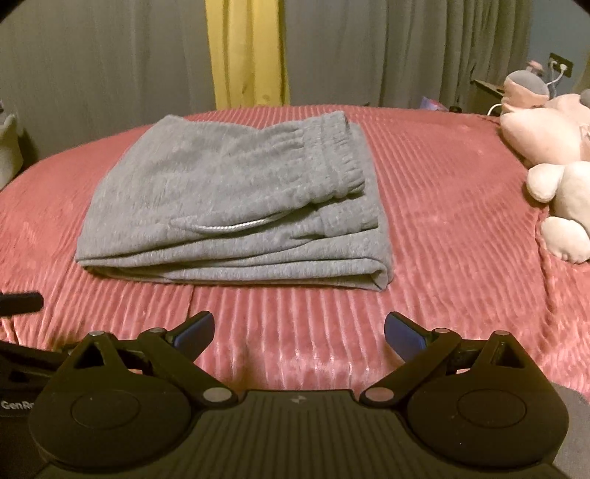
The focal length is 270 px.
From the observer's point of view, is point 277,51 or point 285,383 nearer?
point 285,383

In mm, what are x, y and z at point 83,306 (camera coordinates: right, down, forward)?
(-232, 59, 221)

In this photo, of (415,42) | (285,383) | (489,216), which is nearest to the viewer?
(285,383)

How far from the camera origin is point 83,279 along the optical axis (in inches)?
9.56

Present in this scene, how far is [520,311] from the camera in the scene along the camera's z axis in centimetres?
20.5

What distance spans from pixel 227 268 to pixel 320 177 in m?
0.112

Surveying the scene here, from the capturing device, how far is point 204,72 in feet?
3.050

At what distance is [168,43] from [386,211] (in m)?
1.156

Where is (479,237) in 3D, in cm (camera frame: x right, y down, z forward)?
(21.6, -1.6, 27.2)

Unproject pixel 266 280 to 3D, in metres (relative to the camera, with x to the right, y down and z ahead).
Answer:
(-0.028, 0.025, 0.233)

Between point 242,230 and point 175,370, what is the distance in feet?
0.563

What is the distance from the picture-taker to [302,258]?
223 mm

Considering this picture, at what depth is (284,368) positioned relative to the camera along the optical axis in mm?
193

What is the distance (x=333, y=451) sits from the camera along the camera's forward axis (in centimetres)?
4.1

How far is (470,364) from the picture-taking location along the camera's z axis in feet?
0.250

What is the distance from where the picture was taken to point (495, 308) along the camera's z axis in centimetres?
21.2

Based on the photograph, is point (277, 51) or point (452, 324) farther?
point (277, 51)

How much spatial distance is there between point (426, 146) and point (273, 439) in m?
0.473

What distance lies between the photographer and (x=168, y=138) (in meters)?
0.309

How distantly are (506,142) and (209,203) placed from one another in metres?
0.594

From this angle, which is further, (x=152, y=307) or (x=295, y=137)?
(x=295, y=137)

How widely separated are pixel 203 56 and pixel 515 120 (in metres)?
1.125

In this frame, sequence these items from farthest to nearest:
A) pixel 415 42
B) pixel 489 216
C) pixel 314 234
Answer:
1. pixel 415 42
2. pixel 489 216
3. pixel 314 234
